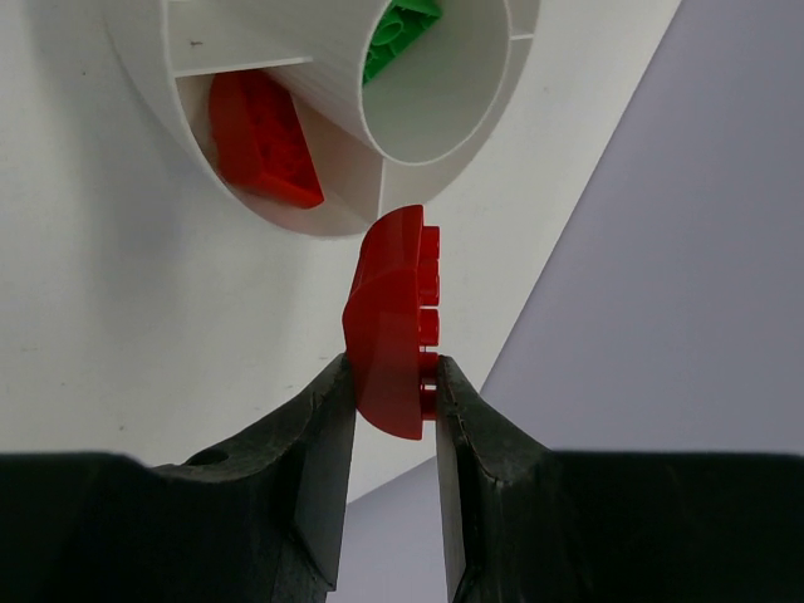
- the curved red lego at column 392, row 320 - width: 2.6 centimeters
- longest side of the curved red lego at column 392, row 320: 6.5 centimeters
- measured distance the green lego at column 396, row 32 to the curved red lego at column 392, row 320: 11.6 centimeters
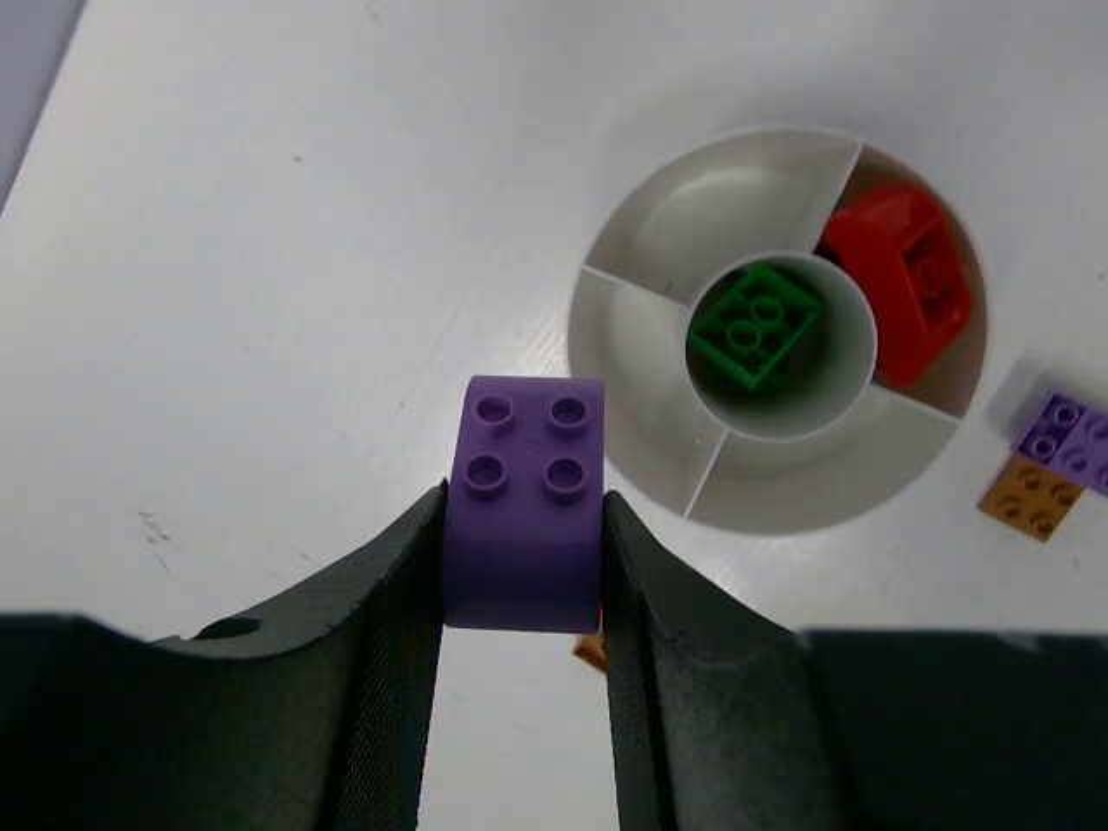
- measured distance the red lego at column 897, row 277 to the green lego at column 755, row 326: 5.8 centimeters
